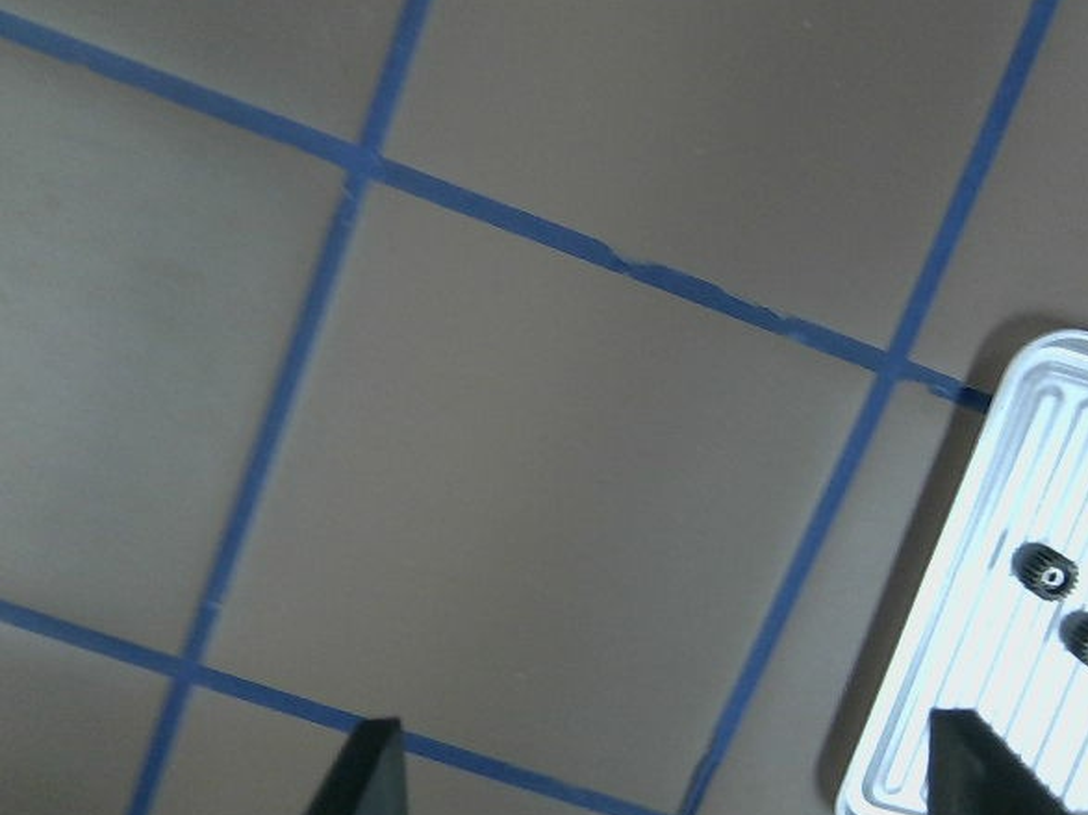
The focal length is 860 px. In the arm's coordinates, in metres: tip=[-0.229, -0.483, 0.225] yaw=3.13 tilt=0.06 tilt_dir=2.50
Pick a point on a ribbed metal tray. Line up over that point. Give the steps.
Ribbed metal tray: pixel (964, 647)
Going straight down, the gripper lands at: (604, 488)
Offset right in the image ≈ 0.164 m
Offset up in the image ≈ -0.081 m
Image right, in the arm's axes = (cos(yaw), sin(yaw)) = (cos(3.13), sin(3.13)) = (-1.000, 0.012)
Image up, in the arm's axes = (-sin(yaw), cos(yaw)) = (-0.012, -1.000)
Move = offset right · image right + offset up · image up = 0.164 · (-1.000, 0.012) + (-0.081) · (-0.012, -1.000) = (-0.163, 0.083) m
Goal = tip + move = (-0.229, -0.483) + (-0.163, 0.083) = (-0.392, -0.400) m
Distance to move = √((-0.163)² + 0.083²) = 0.183 m
Lined up to begin with (within 0.02 m)? 0.183 ≥ 0.02, so no
